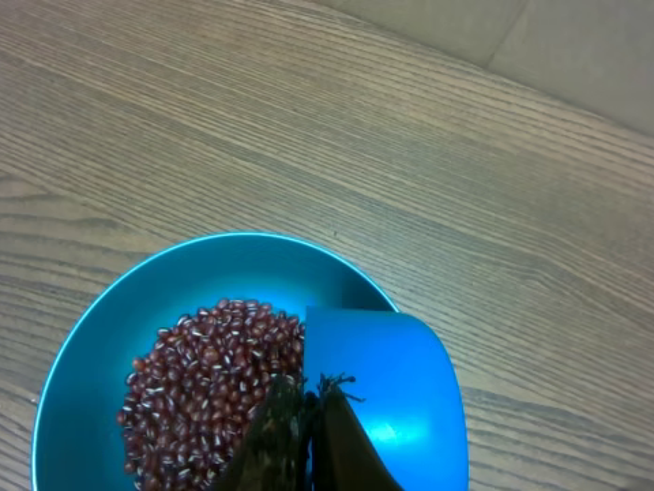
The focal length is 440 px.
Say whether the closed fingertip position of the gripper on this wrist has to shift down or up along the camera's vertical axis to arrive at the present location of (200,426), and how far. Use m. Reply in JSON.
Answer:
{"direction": "down", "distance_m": 0.056}

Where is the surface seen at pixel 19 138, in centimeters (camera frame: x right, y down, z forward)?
(-22.8, -7.9, 31.9)

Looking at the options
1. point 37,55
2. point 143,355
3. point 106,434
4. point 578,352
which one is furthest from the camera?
point 37,55

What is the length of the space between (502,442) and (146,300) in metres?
0.241

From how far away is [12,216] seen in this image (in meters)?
0.300

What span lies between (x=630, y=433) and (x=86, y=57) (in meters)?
0.490

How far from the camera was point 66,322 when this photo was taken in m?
0.283

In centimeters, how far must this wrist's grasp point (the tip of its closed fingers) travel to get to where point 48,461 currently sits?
14.5

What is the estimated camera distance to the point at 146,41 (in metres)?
0.360

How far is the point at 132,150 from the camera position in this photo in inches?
12.87

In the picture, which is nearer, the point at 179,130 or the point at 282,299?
the point at 282,299

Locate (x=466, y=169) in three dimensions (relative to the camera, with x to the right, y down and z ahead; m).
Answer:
(0.112, -0.061, 0.356)

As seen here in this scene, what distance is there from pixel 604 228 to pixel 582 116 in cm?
10.4

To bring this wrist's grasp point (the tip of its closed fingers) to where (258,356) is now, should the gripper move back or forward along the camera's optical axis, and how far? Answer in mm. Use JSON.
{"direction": "forward", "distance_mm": 138}

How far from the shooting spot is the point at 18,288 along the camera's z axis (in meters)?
0.286

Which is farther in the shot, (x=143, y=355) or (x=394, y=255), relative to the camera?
(x=394, y=255)

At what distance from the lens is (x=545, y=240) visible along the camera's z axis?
34.4 cm

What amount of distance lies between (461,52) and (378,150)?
12.4 centimetres

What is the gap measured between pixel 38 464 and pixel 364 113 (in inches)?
12.14

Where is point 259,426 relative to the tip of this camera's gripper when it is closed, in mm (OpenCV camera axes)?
(-8, -5, -23)

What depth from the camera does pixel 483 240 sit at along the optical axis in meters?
0.338

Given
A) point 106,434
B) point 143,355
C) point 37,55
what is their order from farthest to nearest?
point 37,55 > point 143,355 > point 106,434

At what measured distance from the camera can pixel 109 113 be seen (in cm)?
33.5

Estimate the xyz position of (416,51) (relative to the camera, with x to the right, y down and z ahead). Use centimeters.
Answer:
(7.8, -17.1, 38.9)

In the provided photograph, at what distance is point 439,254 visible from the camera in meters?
0.330

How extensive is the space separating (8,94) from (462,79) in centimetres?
36.7

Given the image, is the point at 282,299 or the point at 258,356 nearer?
the point at 258,356
